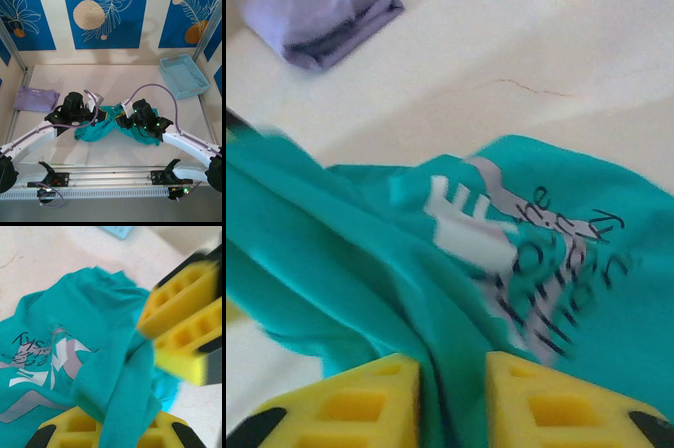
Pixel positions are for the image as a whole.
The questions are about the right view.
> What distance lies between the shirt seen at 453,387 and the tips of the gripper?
1.2 cm
